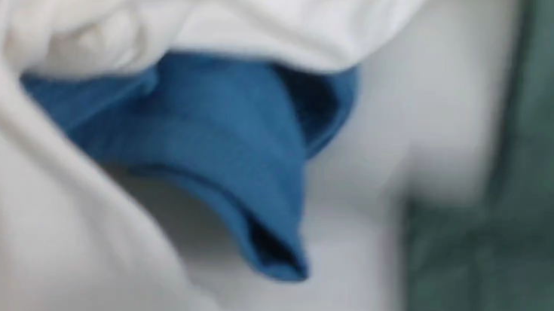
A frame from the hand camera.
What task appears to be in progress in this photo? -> The task appears to involve handling or sorting pieces of fabric.
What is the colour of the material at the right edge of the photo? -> Dark green
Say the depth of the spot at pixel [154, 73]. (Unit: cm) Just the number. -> 16.3
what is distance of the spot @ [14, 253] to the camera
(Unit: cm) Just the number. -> 13.2
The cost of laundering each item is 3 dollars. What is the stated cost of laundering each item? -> 3 dollars
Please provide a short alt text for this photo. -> A blurry close-up of blue fabric protruding from beneath folds of white fabric.
